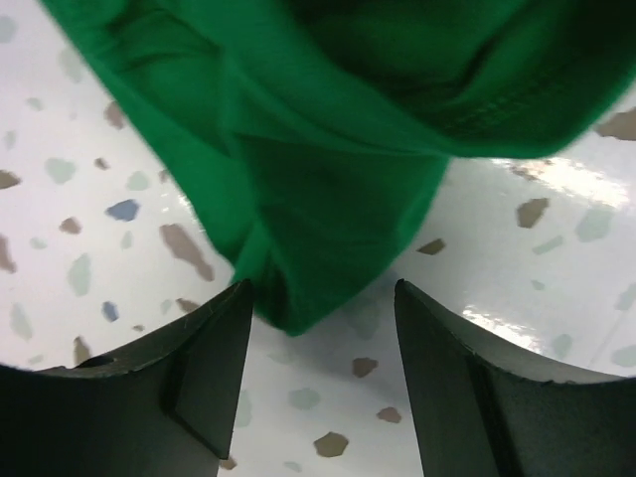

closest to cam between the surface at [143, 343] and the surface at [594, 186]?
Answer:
surface at [143, 343]
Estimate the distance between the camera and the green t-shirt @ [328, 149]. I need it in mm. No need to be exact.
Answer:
137
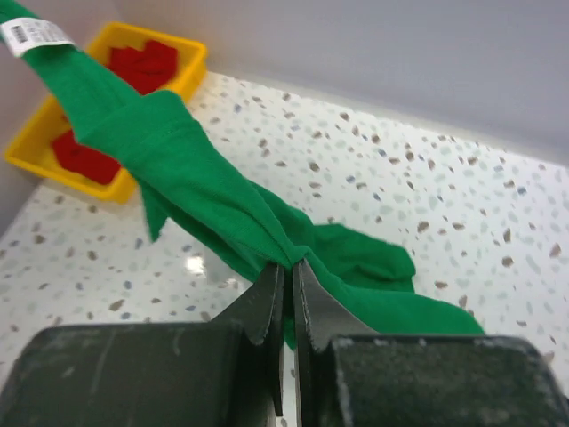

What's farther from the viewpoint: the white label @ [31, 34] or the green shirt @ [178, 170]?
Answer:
white label
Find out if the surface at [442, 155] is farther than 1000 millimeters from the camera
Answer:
no
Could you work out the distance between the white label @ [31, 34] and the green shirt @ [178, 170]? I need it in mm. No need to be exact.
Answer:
125
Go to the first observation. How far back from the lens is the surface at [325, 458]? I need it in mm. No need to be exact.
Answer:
174
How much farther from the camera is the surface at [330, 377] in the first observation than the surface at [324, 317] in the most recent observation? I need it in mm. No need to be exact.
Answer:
86
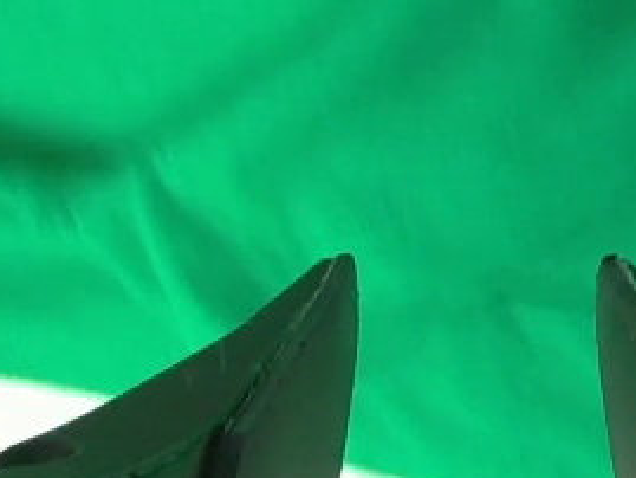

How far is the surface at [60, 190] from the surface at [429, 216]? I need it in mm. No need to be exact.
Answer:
120
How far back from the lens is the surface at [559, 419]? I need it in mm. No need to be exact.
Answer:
236
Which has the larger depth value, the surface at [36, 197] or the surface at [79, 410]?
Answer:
surface at [79, 410]
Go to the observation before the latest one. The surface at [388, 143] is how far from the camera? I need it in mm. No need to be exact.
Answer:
655
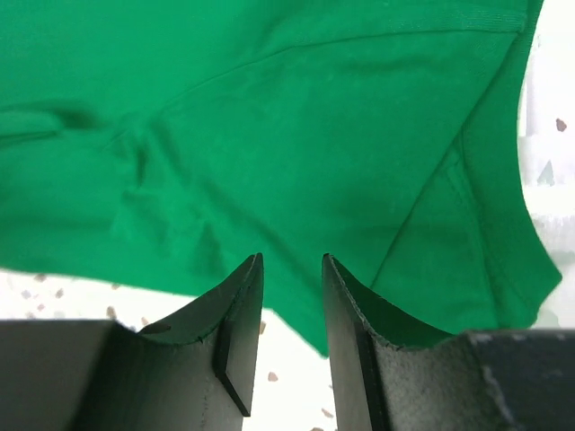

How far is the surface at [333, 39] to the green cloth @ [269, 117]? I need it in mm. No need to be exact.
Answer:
48
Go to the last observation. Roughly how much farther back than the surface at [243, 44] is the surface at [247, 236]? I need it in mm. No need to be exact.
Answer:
46
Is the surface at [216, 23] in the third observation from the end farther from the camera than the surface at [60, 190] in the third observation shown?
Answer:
yes
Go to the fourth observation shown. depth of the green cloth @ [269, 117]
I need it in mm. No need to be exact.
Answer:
177
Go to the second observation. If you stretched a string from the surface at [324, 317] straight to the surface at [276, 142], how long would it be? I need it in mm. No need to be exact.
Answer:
620
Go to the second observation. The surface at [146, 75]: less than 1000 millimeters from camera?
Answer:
yes
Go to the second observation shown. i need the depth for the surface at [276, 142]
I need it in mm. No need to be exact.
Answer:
675
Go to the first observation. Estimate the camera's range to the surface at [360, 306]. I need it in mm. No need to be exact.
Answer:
157
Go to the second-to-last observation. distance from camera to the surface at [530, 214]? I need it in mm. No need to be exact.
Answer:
211
